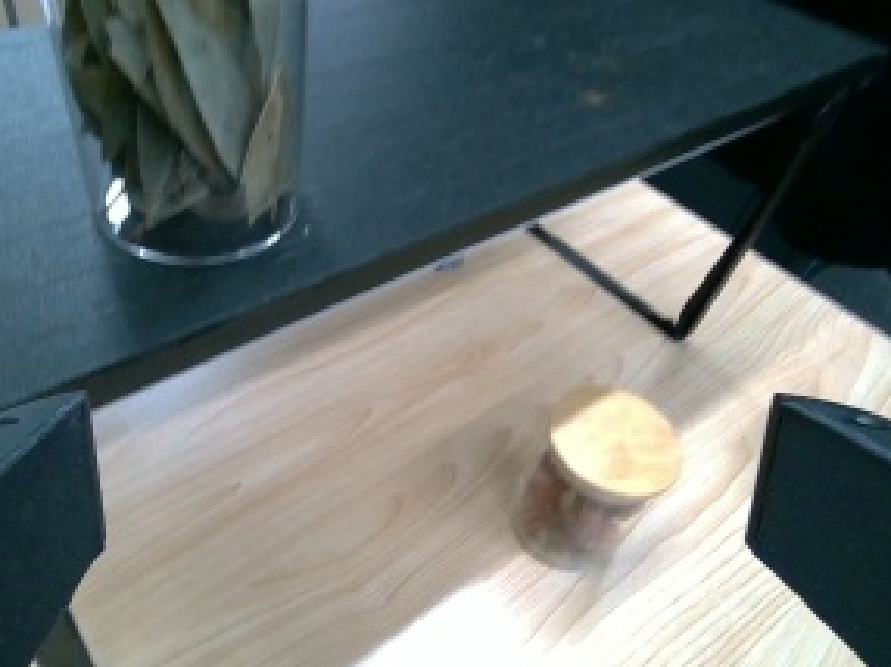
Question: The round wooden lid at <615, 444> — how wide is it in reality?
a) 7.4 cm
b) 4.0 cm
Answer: a

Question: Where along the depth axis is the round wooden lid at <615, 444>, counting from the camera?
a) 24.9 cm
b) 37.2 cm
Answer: b

